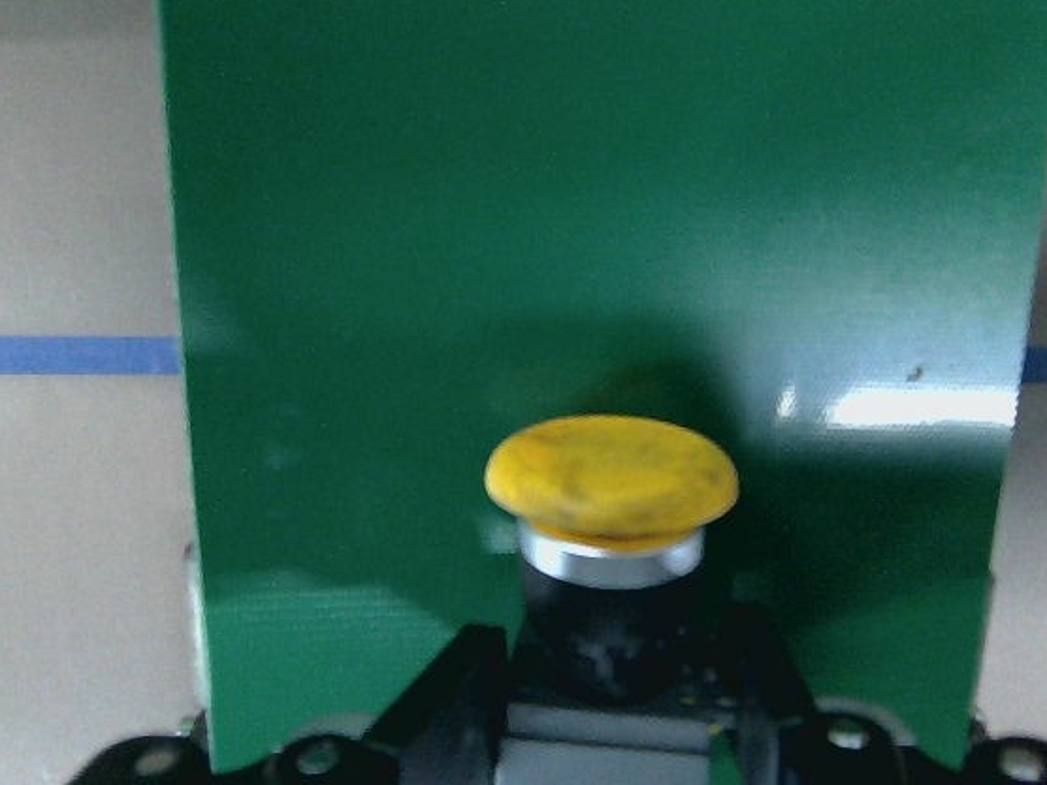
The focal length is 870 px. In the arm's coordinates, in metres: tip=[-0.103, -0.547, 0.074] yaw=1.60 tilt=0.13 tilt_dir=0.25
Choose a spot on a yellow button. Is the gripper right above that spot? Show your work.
Yellow button: pixel (618, 482)
Going straight down, the gripper lands at: (612, 649)
Offset right in the picture ~ -0.001 m
Offset up in the picture ~ 0.040 m
Picture right, in the arm's axes = (cos(yaw), sin(yaw)) = (cos(1.60), sin(1.60)) = (-0.029, 1.000)
Picture up, in the arm's axes = (-sin(yaw), cos(yaw)) = (-1.000, -0.029)
Move = offset right * picture right + offset up * picture up = -0.001 * (-0.029, 1.000) + 0.040 * (-1.000, -0.029) = (-0.040, -0.002) m
Goal = tip + move = (-0.103, -0.547) + (-0.040, -0.002) = (-0.143, -0.549) m
Length of the move = sqrt((-0.040)**2 + (-0.002)**2) = 0.040 m
Lined up (within 0.02 m)? 0.040 >= 0.02, so no
